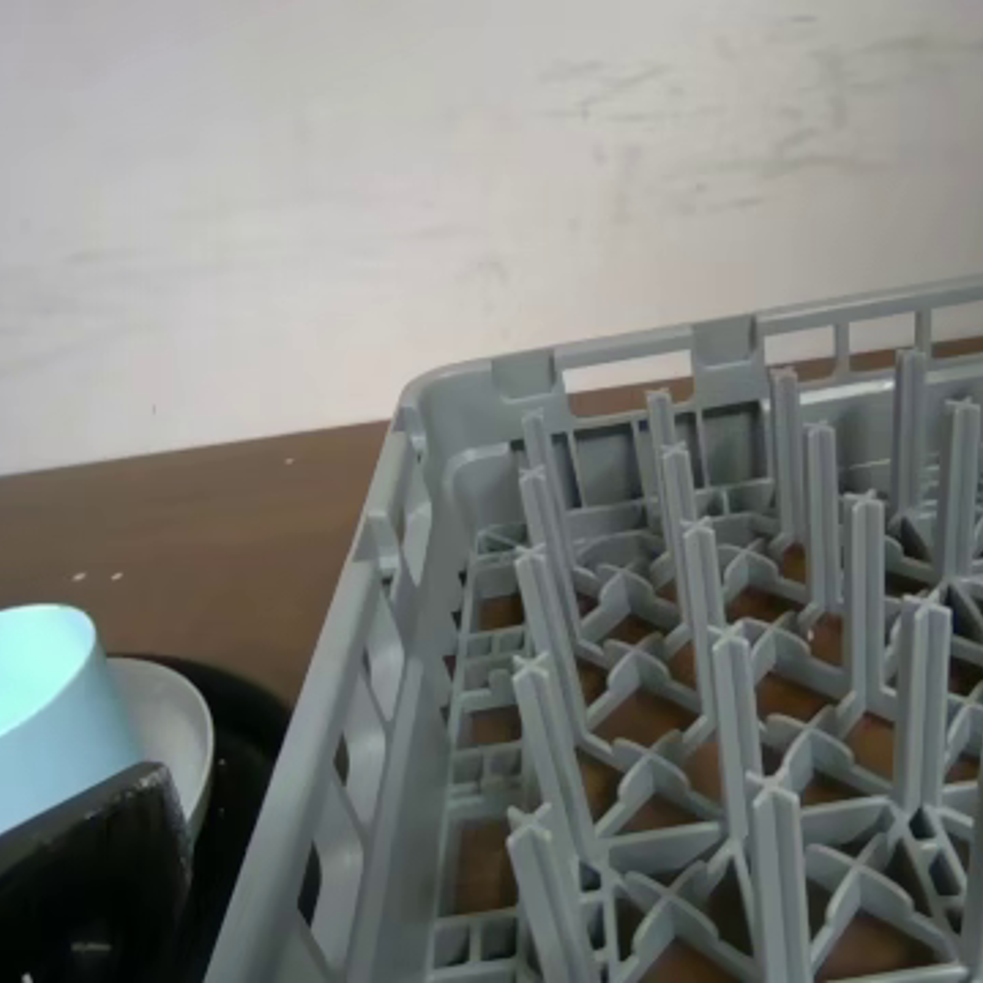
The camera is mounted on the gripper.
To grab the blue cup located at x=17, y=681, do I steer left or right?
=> left
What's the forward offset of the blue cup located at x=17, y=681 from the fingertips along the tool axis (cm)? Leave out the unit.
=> 17.3
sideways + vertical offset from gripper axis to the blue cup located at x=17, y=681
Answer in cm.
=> left 20.1; down 11.4
